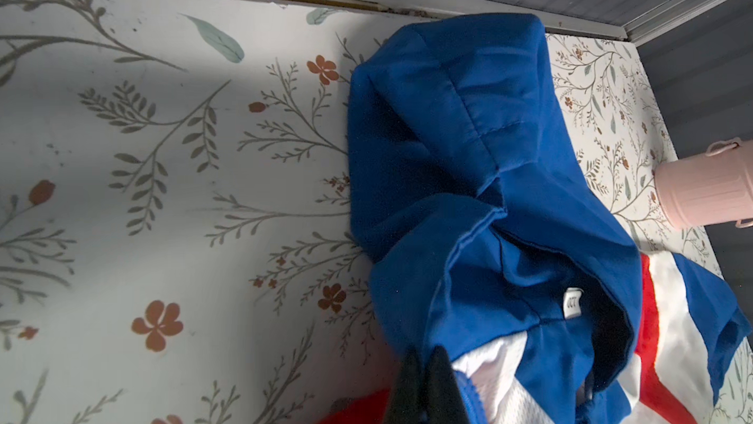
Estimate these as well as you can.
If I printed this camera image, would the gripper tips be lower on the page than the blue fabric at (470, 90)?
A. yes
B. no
A. yes
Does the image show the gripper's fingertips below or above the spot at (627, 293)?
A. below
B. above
A. below
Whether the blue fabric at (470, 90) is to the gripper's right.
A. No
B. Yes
B. Yes
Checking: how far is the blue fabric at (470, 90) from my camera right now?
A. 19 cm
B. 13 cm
A. 19 cm
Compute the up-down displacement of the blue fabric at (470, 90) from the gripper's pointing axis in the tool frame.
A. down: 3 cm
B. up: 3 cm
B. up: 3 cm
